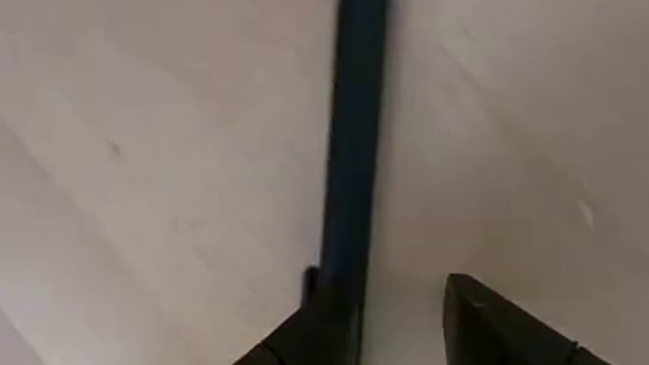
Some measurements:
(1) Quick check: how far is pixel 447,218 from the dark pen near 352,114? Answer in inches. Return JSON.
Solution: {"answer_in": 1.0}
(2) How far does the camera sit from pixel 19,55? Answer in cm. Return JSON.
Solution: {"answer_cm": 14.1}
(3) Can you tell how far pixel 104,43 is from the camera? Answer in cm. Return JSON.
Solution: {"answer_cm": 12.9}
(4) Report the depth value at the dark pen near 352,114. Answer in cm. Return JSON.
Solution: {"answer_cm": 10.3}
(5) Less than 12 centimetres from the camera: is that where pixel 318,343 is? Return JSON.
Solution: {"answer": true}
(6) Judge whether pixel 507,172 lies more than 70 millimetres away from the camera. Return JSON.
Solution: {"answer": true}
